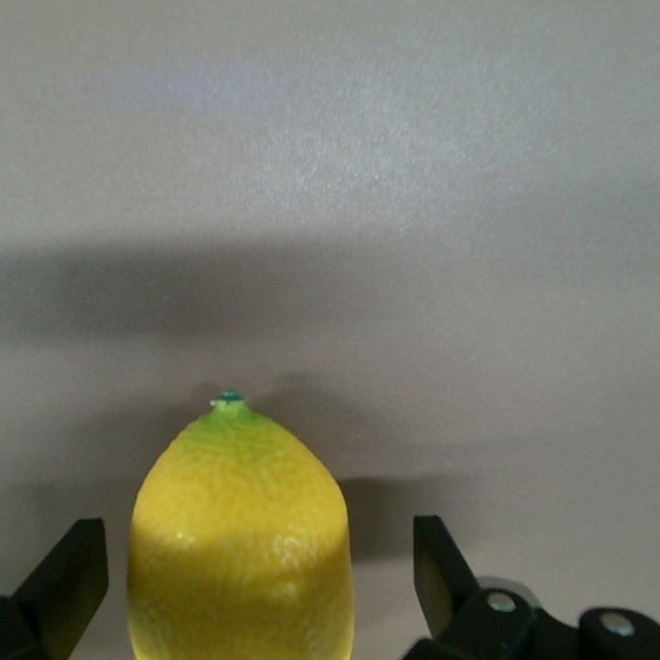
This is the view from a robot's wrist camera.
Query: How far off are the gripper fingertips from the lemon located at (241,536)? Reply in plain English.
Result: Around 0.045 m to the lemon located at (241,536).
